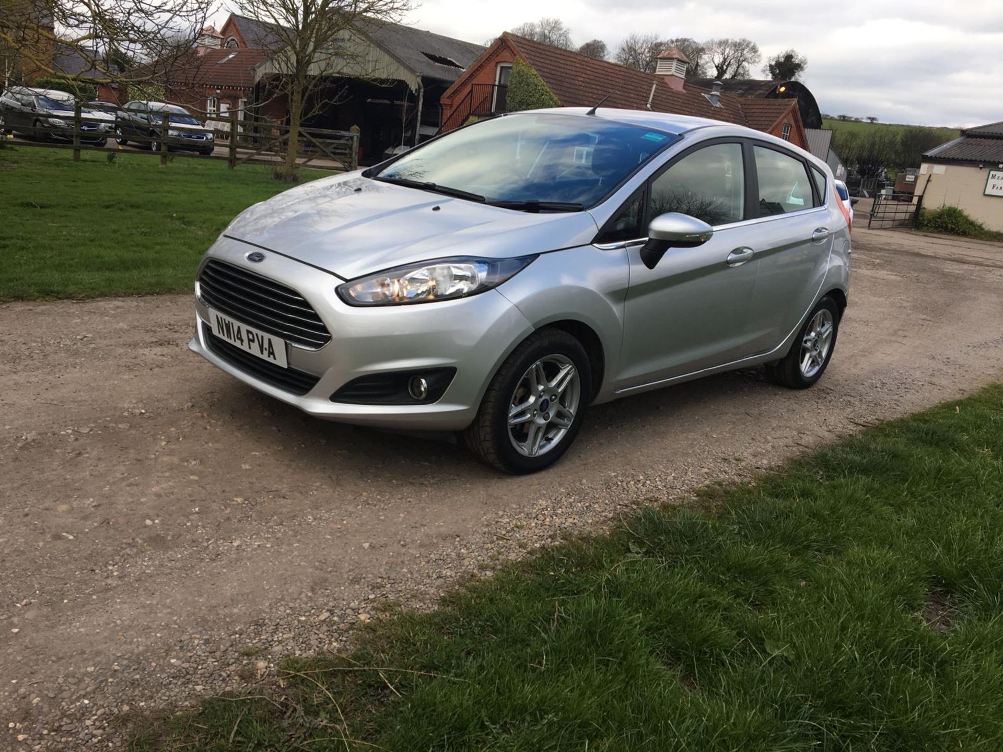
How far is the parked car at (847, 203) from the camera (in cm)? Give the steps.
Edge pixels: (835, 180), (852, 223)
Physical span ≈ 36.9 cm
Apparent span = √((852 − 835)² + (223 − 180)²) = 46 px
Focal length ≈ 840 px
Distance from the camera = focal length × physical span / apparent span = 840 × 36.9 / 46 = 673.8 cm
